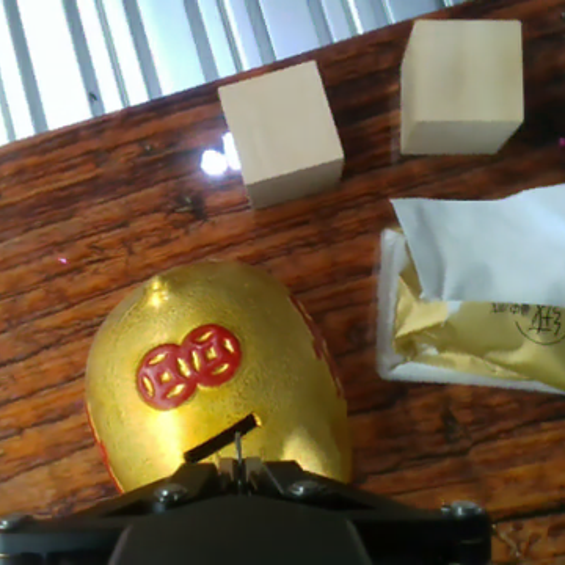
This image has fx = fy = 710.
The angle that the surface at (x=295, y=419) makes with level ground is 30°.
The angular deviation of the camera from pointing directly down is 9°.
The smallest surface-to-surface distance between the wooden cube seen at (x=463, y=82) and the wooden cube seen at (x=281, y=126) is 1.8 inches.
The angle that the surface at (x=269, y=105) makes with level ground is 2°.
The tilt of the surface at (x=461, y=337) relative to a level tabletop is 5°.
